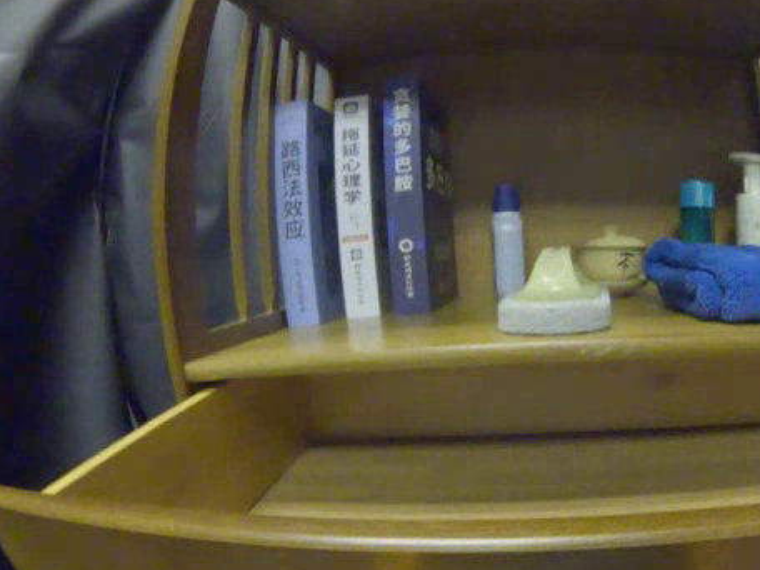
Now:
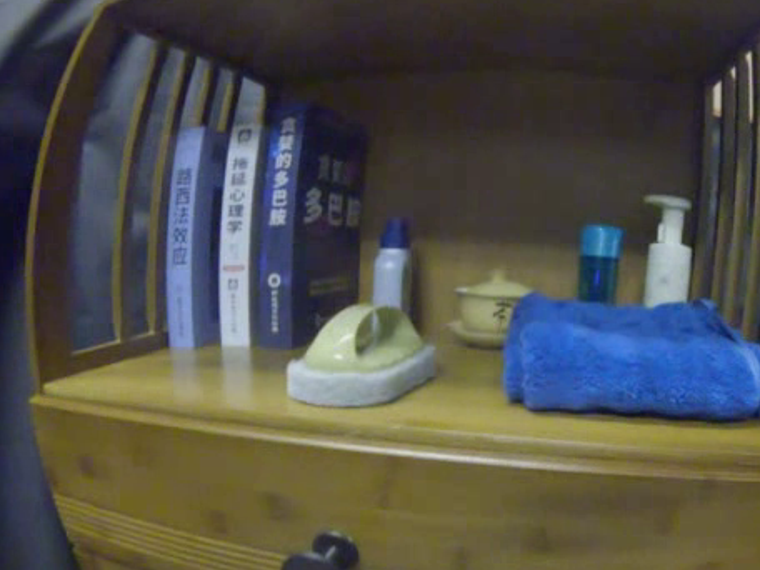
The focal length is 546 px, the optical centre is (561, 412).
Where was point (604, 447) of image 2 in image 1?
out of view
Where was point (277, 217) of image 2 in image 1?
[403, 183]
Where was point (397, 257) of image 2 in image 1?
[512, 219]
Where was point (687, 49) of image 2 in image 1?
[738, 26]
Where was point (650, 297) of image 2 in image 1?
[745, 239]
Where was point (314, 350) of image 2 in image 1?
[527, 287]
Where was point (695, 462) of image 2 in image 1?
out of view
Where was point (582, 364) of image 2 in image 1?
out of view
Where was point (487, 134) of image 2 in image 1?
[564, 106]
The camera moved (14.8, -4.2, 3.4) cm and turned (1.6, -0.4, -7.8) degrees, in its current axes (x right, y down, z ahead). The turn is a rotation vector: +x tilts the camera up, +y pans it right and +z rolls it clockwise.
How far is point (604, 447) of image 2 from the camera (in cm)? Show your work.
In image 1: out of view, so can't triangulate
Estimated depth ≈ 28.4 cm
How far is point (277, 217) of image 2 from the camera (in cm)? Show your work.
In image 1: (403, 183)
Lens distortion: too large to triangulate
Estimated depth ≈ 42.0 cm
